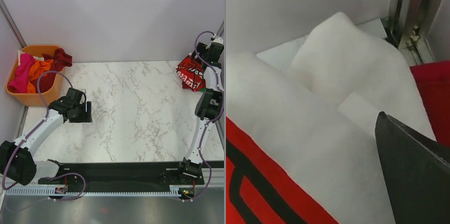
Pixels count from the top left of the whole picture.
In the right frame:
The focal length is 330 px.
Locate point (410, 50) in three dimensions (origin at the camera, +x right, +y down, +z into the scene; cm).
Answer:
(6.7, -5.8, 31.2)

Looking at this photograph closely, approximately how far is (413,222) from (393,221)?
0.033 metres

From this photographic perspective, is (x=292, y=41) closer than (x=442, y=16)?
No

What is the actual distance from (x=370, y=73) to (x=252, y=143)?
0.256 ft

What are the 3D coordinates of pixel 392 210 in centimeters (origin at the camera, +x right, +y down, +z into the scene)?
(2.1, 3.8, 13.7)

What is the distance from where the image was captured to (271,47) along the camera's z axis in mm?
298

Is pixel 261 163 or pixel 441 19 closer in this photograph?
pixel 261 163

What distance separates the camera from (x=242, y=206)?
157mm

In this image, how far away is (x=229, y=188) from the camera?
16.0 centimetres

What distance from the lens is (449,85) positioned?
0.198 metres

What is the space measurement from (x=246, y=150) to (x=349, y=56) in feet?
0.263

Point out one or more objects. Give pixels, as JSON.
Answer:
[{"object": "cream tee", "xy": [320, 154]}]

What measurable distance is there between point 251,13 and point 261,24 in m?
0.019

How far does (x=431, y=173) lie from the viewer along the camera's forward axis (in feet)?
0.320

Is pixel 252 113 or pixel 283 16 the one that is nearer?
pixel 252 113

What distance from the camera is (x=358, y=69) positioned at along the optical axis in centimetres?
18.9

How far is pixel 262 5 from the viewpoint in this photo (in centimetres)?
23.0

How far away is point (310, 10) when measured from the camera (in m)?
0.261
